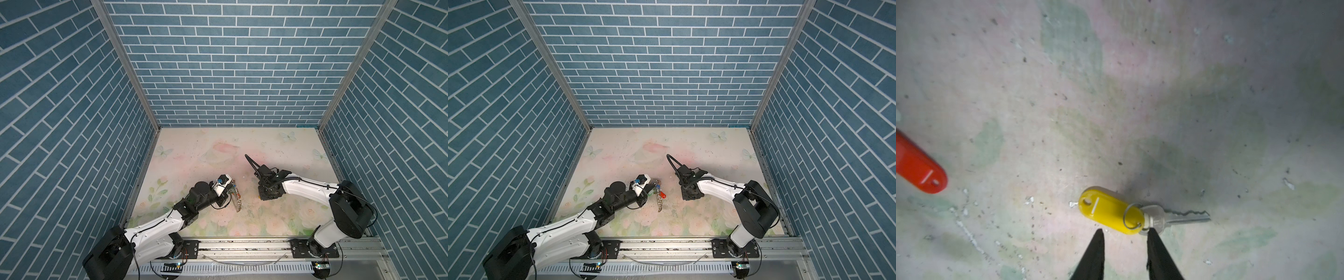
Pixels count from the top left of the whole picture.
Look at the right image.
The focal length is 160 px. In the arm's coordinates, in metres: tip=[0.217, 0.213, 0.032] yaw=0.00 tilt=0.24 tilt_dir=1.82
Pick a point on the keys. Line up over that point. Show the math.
Keys: pixel (1109, 211)
Spot straight below the gripper: (1123, 221)
Offset right in the picture ~ -0.009 m
Offset up in the picture ~ 0.006 m
Picture right, in the arm's axes = (cos(yaw), sin(yaw)) = (cos(0.00), sin(0.00)) = (1.000, 0.000)
Picture up, in the arm's axes = (-sin(yaw), cos(yaw)) = (0.000, 1.000)
Move = offset right * picture right + offset up * picture up = -0.009 * (1.000, 0.000) + 0.006 * (0.000, 1.000) = (-0.009, 0.006) m
Target = tip + move = (0.217, 0.213) + (-0.009, 0.006) = (0.208, 0.219) m
Length of the move = sqrt((-0.009)**2 + 0.006**2) = 0.011 m
Lined up to begin with (within 0.02 m)? 0.011 < 0.02, so yes
